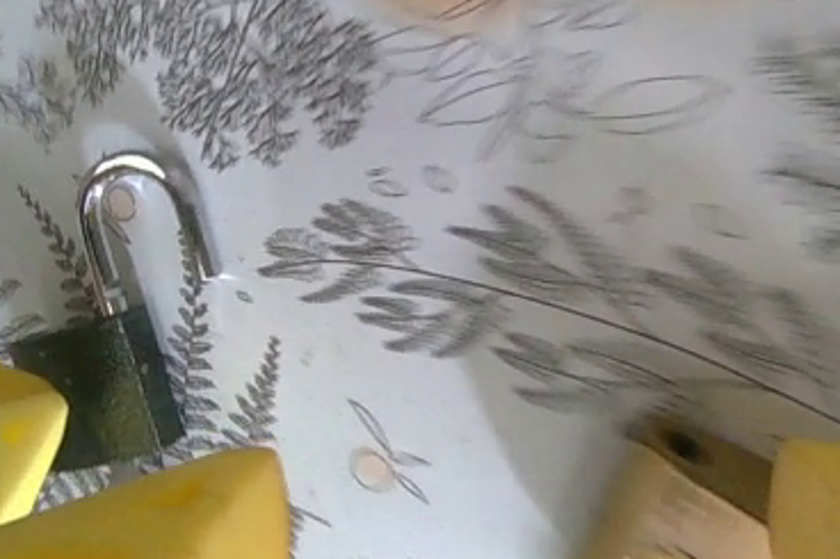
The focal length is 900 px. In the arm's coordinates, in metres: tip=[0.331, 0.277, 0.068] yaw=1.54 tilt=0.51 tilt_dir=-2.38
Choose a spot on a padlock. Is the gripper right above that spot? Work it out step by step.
Padlock: at (106, 366)
Going straight down, the gripper lands at: (651, 341)
Gap right in the image ≈ -0.109 m
Gap up in the image ≈ -0.013 m
Image right, in the arm's axes = (cos(yaw), sin(yaw)) = (cos(1.54), sin(1.54)) = (0.031, 1.000)
Image up, in the arm's axes = (-sin(yaw), cos(yaw)) = (-1.000, 0.031)
Move = gap right × image right + gap up × image up = -0.109 × (0.031, 1.000) + (-0.013) × (-1.000, 0.031) = (0.010, -0.109) m
Target = tip + move = (0.331, 0.277) + (0.010, -0.109) = (0.341, 0.168) m
Distance to move = √(0.010² + (-0.109)²) = 0.109 m
Lined up (within 0.02 m)? 0.109 ≥ 0.02, so no
